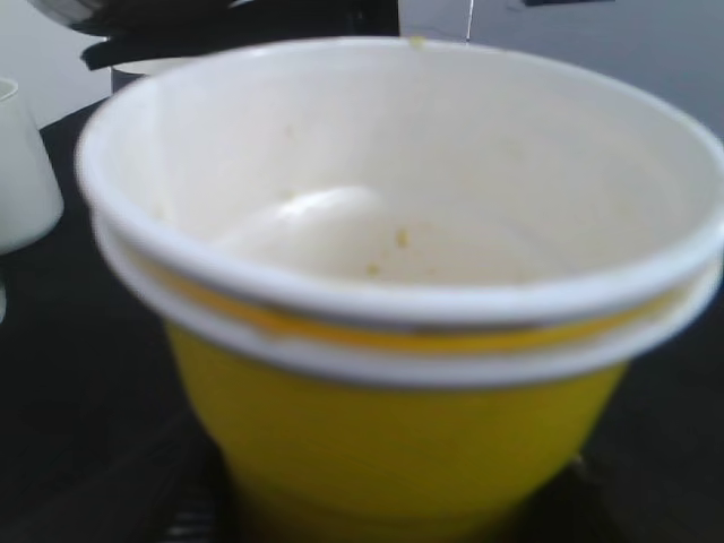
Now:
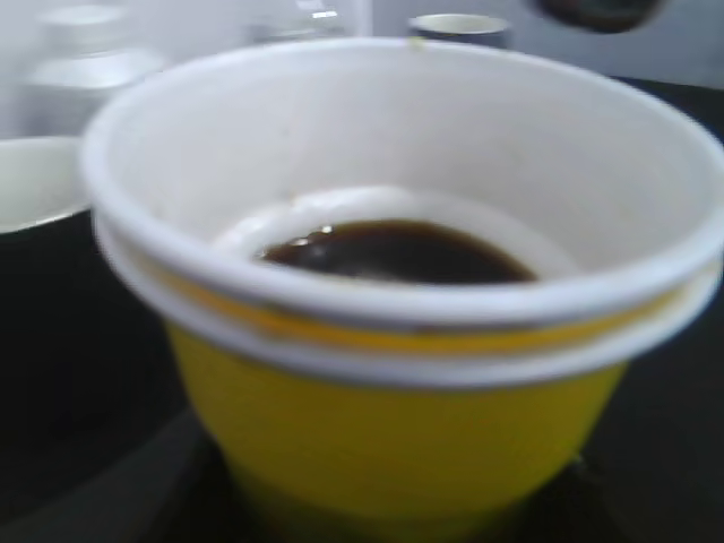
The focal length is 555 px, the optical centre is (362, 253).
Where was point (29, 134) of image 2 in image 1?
out of view
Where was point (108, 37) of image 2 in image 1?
out of view
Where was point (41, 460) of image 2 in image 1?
out of view
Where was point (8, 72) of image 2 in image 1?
out of view
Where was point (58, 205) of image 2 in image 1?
out of view
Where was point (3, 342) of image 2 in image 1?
out of view
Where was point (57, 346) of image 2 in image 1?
out of view
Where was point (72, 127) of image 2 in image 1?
out of view
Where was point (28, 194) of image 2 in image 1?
out of view
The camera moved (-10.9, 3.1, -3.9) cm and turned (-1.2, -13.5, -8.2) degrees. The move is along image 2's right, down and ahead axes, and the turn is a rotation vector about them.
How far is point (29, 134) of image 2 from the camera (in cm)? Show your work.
In image 1: out of view, so can't triangulate
Depth by eye ≈ 32.2 cm
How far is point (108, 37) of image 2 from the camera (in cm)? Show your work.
In image 1: out of view, so can't triangulate
Depth by eye ≈ 28.5 cm
